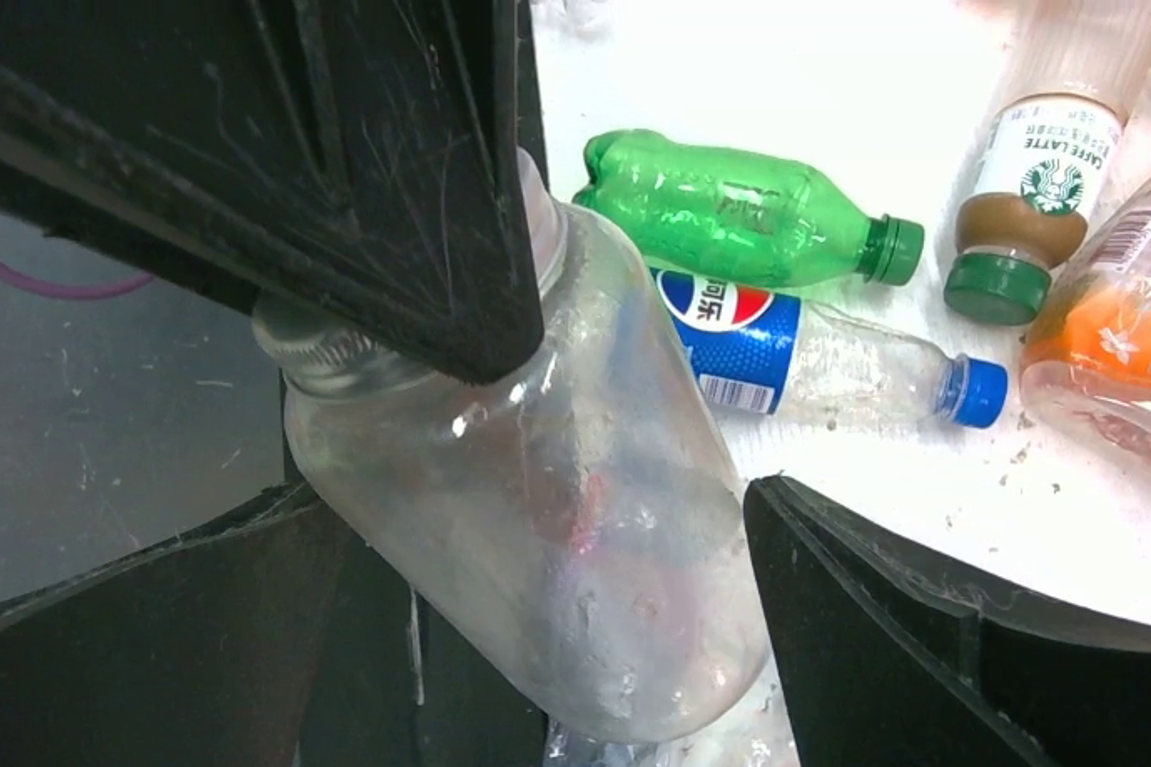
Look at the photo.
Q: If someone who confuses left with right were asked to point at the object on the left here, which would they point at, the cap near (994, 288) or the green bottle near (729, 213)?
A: the cap
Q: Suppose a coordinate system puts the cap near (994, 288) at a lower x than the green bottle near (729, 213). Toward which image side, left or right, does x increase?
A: left
